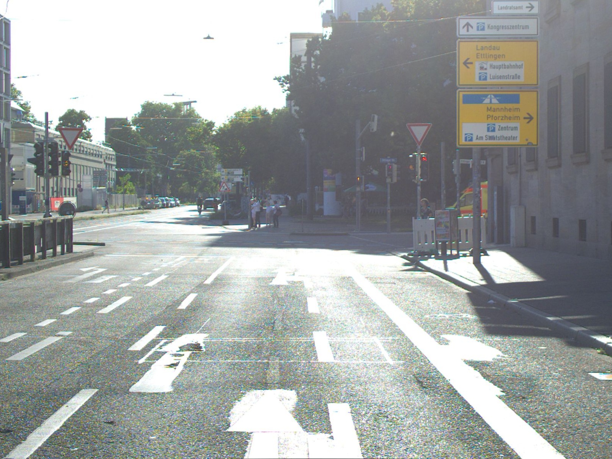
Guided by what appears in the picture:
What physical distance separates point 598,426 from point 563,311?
28.6 feet

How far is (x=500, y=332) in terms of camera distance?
15602mm

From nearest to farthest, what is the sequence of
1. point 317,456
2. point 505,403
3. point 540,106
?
point 317,456 < point 505,403 < point 540,106

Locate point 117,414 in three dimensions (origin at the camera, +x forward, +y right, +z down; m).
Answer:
(9.45, -1.36, 1.32)

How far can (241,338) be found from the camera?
14.7 metres

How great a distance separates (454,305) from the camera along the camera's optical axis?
769 inches

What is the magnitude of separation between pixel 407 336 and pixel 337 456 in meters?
7.18

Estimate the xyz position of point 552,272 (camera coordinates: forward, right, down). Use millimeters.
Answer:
(25300, 4761, 833)

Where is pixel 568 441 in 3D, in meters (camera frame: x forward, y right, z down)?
(8.50, 1.70, 1.37)

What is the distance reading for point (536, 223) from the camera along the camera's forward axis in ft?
134

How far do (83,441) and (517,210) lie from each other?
37104 mm

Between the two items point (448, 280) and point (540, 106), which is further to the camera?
point (540, 106)

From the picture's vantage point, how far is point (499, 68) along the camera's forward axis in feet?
104

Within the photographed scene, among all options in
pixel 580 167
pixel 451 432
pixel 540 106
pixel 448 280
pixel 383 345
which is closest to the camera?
pixel 451 432

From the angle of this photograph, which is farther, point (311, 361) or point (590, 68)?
point (590, 68)

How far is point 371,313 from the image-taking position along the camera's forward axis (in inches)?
711

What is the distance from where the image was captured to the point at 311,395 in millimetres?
10456

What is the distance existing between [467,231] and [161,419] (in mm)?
29214

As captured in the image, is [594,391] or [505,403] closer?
[505,403]

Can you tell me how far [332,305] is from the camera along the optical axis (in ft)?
63.5

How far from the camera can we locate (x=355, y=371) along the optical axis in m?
11.9

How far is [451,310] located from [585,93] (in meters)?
16.0

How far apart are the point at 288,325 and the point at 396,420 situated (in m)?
7.20
